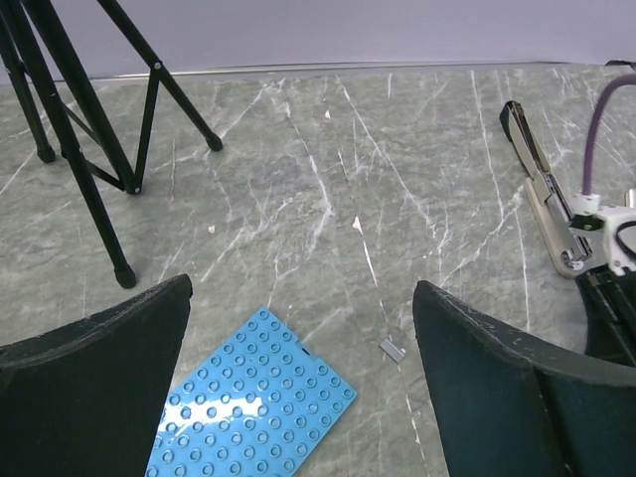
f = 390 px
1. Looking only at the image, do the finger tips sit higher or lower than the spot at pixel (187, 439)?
higher
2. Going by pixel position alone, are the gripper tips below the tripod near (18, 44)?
yes
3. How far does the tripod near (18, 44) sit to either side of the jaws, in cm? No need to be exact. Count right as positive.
-20
